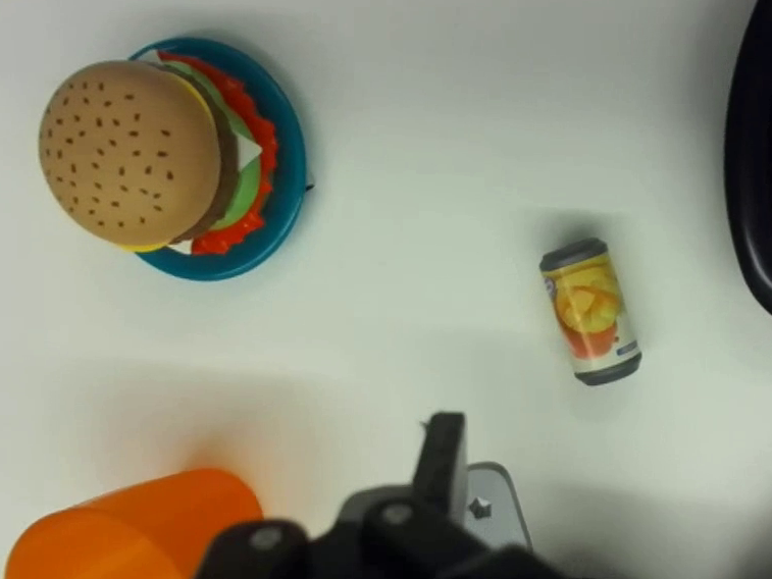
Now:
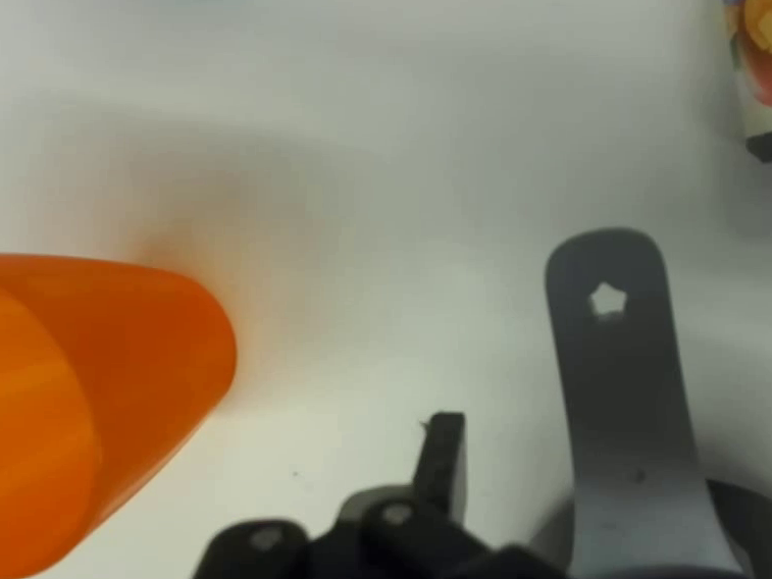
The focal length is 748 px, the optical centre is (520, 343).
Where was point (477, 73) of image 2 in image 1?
[406, 332]
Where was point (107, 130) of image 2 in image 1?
[163, 380]
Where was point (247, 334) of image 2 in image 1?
[268, 506]
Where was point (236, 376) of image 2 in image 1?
hidden
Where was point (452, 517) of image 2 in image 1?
on the gripper
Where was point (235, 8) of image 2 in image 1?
[245, 301]
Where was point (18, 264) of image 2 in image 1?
[133, 501]
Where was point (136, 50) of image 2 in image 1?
[180, 329]
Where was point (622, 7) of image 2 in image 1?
[492, 289]
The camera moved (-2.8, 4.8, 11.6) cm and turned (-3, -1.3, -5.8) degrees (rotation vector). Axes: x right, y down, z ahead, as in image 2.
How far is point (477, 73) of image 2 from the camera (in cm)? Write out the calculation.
In image 1: (406, 332)
Lens distortion: small
With the camera's turn undone = (406, 332) rotated by (3, 1.3, 5.8) degrees = (427, 282)
Disparity in y = 282 - 73 = 209 px
Pixels from centre = 282 - 343 = -61 px
Depth = (focal length × move down - pixels from centre × move ahead) / disparity = (748 × 4.8 - (-61) × 11.6) / 209 = (3590.4 - (-707.6)) / 209 = 4298 / 209 = 20.6 cm
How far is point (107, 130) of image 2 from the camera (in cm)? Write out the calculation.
In image 1: (163, 380)
Lens distortion: small
With the camera's turn undone = (163, 380) rotated by (3, 1.3, 5.8) degrees = (184, 306)
Disparity in y = 306 - 130 = 176 px
Pixels from centre = 306 - 343 = -37 px
Depth = (focal length × move down - pixels from centre × move ahead) / disparity = (748 × 4.8 - (-37) × 11.6) / 176 = (3590.4 - (-429.2)) / 176 = 4019.6 / 176 = 22.8 cm
